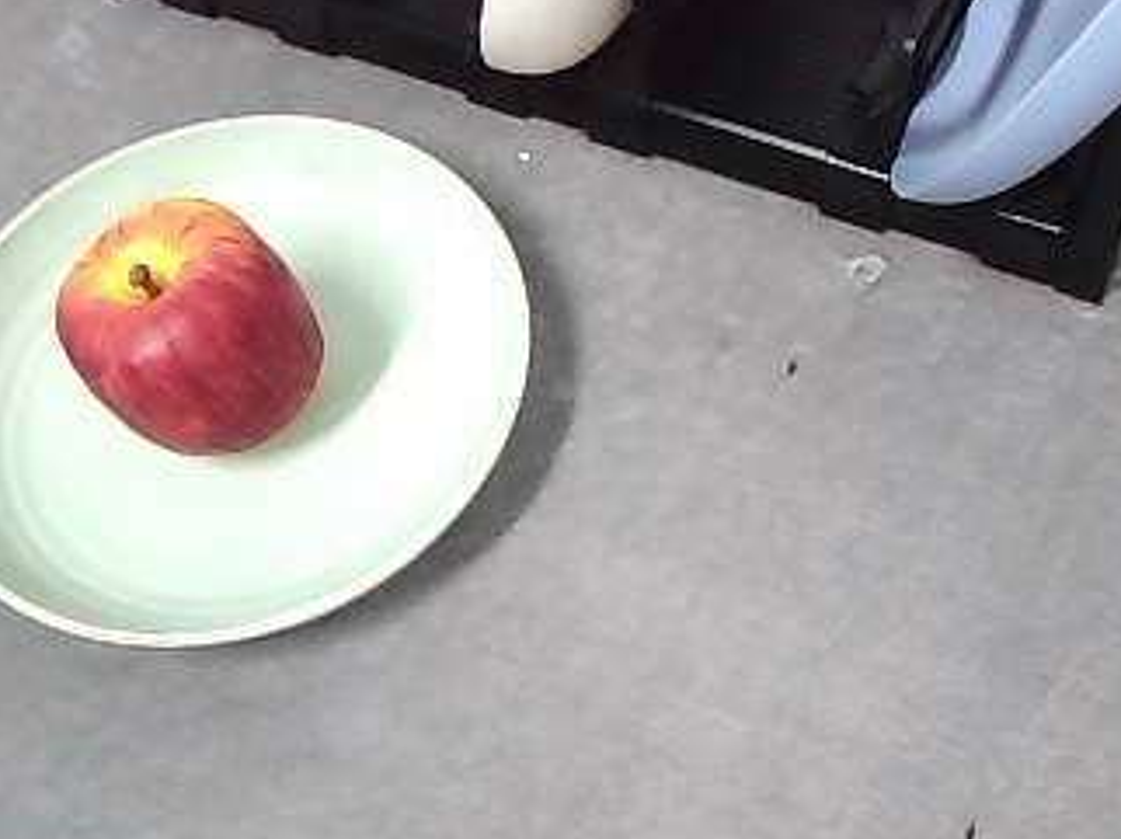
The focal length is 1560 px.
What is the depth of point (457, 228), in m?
0.519
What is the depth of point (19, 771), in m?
0.471
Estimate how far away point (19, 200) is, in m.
0.563
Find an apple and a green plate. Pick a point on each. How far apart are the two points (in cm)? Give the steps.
Apple: pixel (182, 318), depth ≈ 44.9 cm
Green plate: pixel (106, 534), depth ≈ 49.4 cm
Difference across the image ≈ 7.0 cm
Depth difference = 49.4 - 44.9 = 4.5 cm
Straight-line distance = sqrt(difference across the image^2 + depth difference^2) = sqrt(7.0^2 + 4.5^2) = 8.3 cm
